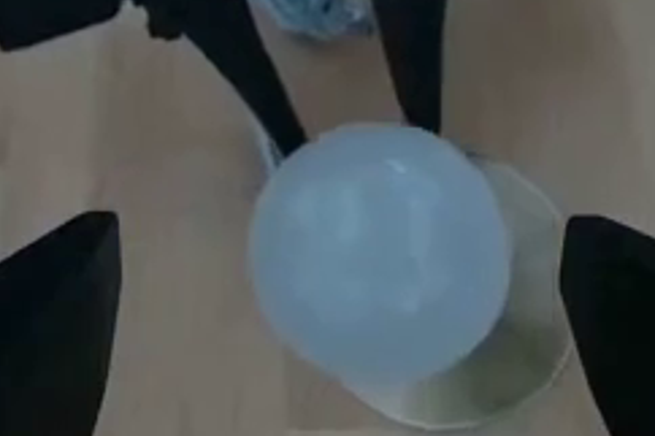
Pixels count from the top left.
Need depth of the lightbulb @ (377, 231) from the camera. I need it in millimeters. Just the number.
Answer:
194
Looking at the lightbulb @ (377, 231), how wide is it in millimeters? Just the number.
Answer:
60
